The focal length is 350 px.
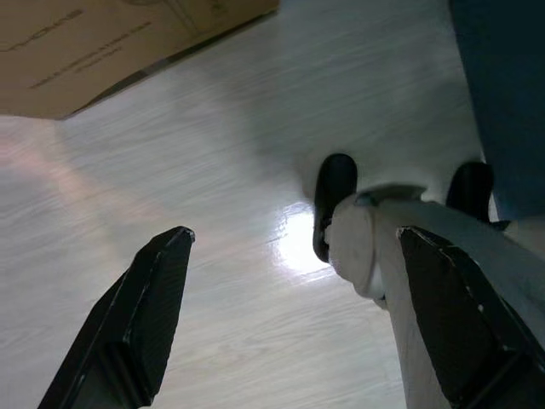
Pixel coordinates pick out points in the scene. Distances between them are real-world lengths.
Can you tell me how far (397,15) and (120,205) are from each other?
1.817 feet

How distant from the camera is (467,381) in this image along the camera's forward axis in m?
0.073

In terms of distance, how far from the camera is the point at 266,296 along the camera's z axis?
0.628 meters

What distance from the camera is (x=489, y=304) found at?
0.072 meters

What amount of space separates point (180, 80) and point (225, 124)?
3.96 inches

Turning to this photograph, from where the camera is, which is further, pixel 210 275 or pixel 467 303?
pixel 210 275

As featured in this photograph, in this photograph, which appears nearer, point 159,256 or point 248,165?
point 159,256

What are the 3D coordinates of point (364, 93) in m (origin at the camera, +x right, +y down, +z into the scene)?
(0.144, -0.179, 0.563)

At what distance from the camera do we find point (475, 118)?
0.576 meters

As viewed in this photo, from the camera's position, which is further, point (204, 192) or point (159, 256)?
point (204, 192)

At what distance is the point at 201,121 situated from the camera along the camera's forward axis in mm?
569

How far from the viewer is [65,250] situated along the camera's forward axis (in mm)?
600

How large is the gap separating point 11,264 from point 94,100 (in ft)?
1.067

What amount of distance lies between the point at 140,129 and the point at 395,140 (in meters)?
0.423

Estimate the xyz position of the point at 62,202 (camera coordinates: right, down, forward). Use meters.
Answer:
(-0.367, -0.001, 0.589)

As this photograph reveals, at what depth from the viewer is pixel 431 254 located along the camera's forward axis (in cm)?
9.2

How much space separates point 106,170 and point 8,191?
177 millimetres

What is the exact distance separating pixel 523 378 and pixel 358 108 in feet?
1.781

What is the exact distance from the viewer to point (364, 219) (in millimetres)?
279

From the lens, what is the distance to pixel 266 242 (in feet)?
1.998

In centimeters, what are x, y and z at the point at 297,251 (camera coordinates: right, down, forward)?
(3.9, 8.7, 61.4)
